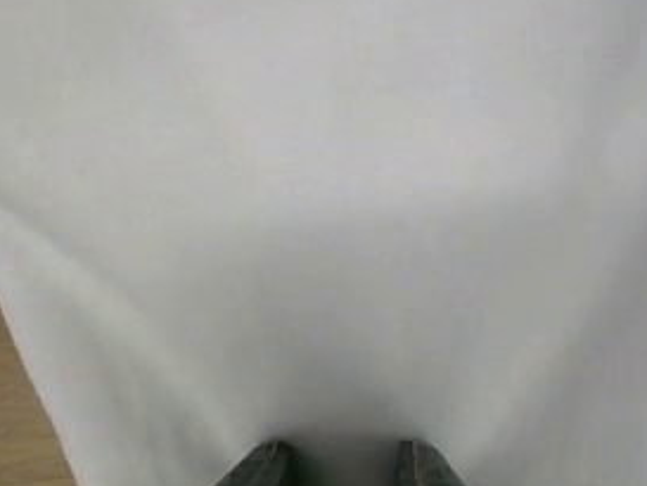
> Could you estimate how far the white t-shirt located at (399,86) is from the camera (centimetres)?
approx. 14 cm
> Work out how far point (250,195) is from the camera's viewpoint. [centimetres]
approx. 14 cm
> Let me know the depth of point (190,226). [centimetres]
approx. 14 cm
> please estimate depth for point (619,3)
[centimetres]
approx. 13 cm
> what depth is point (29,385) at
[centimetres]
approx. 15 cm
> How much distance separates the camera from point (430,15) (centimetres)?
approx. 13 cm
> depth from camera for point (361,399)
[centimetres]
approx. 14 cm
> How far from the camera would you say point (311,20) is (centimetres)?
approx. 13 cm
